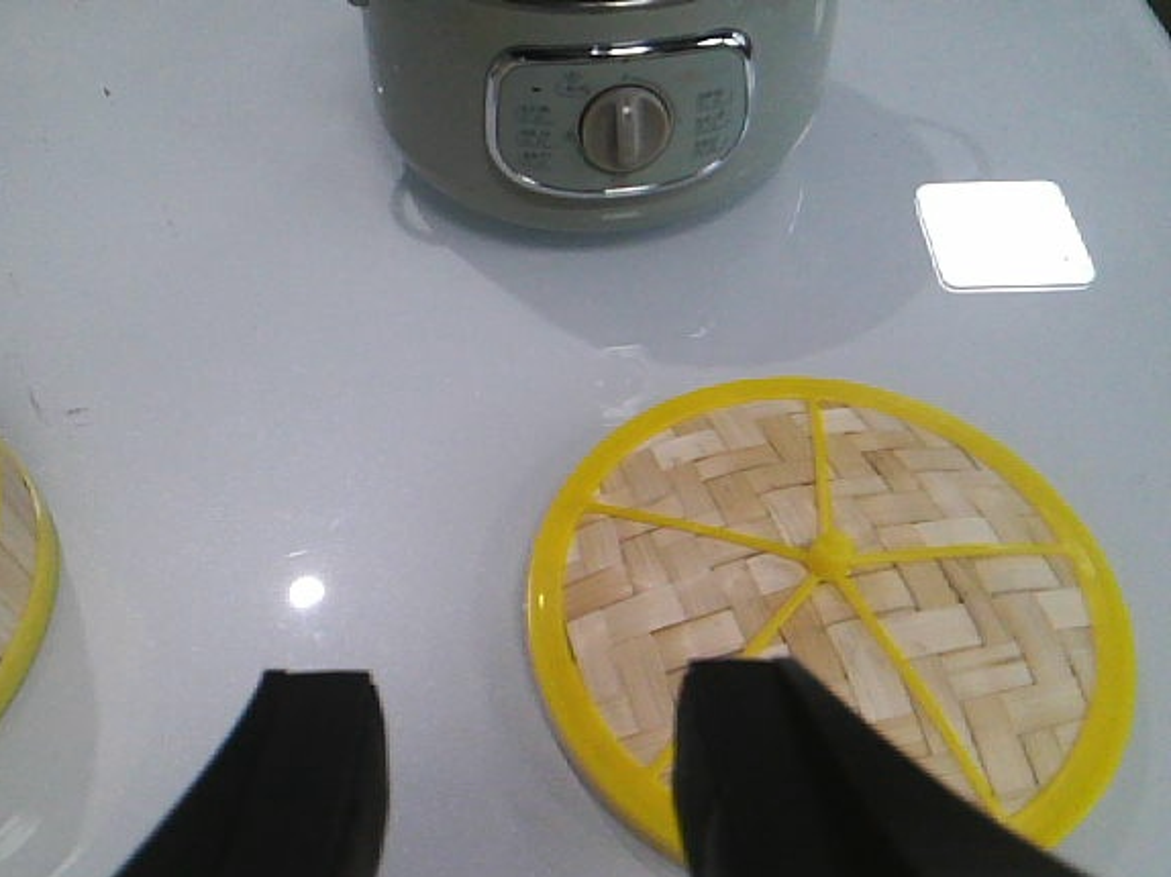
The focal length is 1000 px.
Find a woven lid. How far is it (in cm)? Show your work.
Location: (833, 525)
Edges: (531, 622), (1122, 606)
Size in the image = √((1122 - 531)² + (622 - 606)²) = 591 px
Real size ≈ 21.9 cm
Depth = focal length × real size / size in the image = 1000 × 21.9 / 591 = 37.1 cm
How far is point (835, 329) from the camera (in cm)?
49.1
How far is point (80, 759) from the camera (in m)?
0.380
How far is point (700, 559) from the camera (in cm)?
37.9
